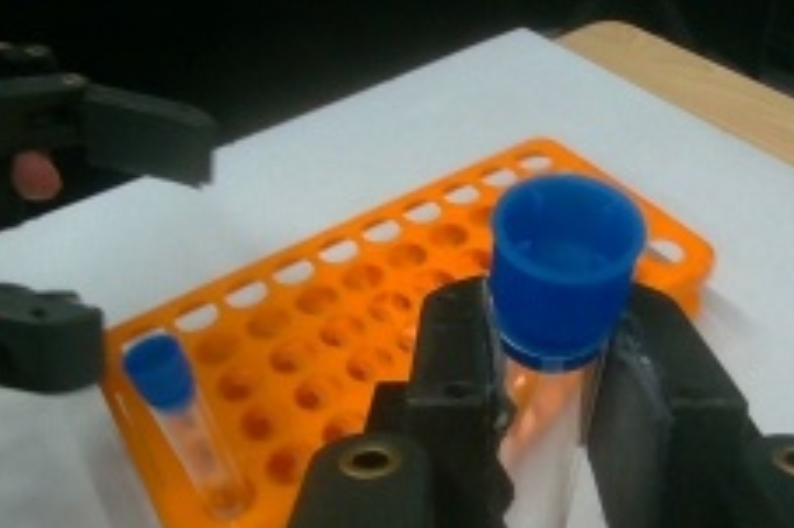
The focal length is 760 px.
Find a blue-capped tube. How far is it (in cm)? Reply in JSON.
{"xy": [155, 365], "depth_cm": 20.1}
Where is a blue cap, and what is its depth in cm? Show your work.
Position in the image: (568, 225)
Endpoints: (560, 370), (573, 175)
Apparent size = √((573 - 560)² + (370 - 175)²) = 195 px
Actual size ≈ 1.9 cm
Distance from the camera = focal length · actual size / apparent size = 760 · 1.9 / 195 = 7.4 cm
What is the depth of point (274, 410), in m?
0.279
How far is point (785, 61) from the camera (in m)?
1.516
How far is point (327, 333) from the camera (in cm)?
31.0
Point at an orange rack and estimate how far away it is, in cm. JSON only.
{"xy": [295, 330], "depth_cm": 30.7}
